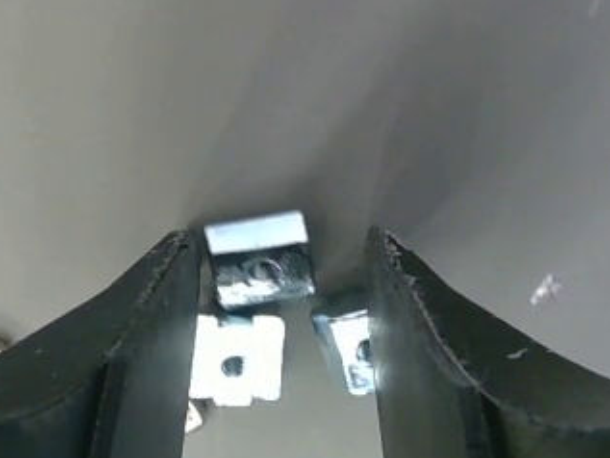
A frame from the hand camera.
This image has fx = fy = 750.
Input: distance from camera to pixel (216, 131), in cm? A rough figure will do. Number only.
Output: 14
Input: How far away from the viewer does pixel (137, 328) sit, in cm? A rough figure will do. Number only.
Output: 9
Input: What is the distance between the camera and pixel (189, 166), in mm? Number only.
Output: 144
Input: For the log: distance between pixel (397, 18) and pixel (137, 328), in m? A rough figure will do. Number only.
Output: 0.07
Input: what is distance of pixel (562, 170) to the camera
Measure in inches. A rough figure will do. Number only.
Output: 6
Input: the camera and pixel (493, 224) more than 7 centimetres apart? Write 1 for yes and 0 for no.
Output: 1
